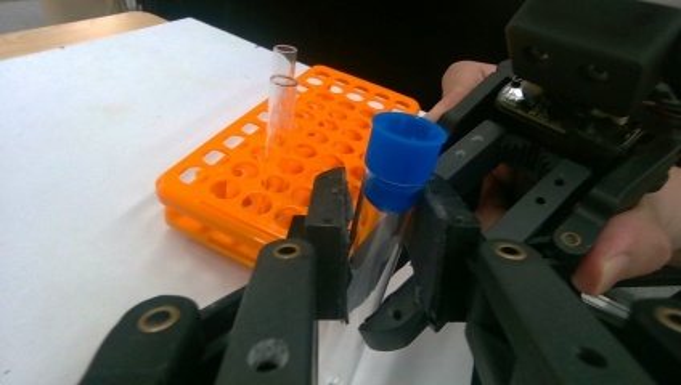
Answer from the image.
Input: so where's the tube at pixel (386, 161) relative to the camera? x, y, z please, in millimetres, axes x forward, y right, z up.
Output: (82, 11, 7)
